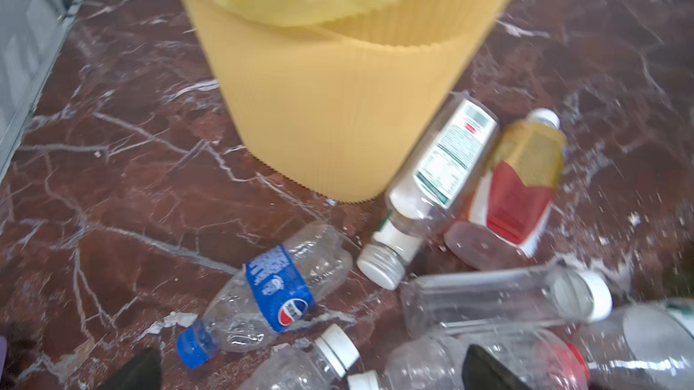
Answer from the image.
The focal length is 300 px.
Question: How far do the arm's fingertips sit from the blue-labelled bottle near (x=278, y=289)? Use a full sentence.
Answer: The blue-labelled bottle near (x=278, y=289) sits 15.8 centimeters from the gripper's fingertips.

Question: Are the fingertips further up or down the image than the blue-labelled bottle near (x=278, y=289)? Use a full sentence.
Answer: The fingertips are further down in the image.

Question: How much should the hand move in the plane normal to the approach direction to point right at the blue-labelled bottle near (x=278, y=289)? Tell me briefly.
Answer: Shift 2.4 centimeters left and 8.9 centimeters down.

